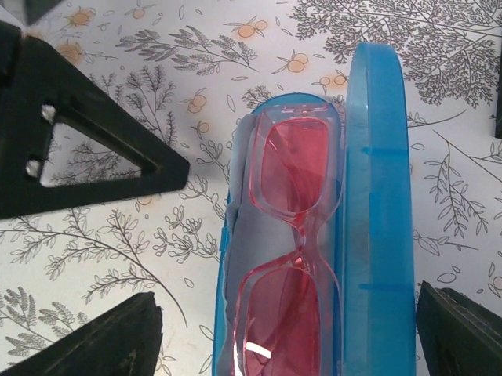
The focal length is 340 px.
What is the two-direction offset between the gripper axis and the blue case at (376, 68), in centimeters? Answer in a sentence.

To line the gripper up with the blue case at (376, 68) in its own frame, it should move 2.8 cm right and 5.9 cm up.

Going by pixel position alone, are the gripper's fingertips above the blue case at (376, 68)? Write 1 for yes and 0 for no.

0.

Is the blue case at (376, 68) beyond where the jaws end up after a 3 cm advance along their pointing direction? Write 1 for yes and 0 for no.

1

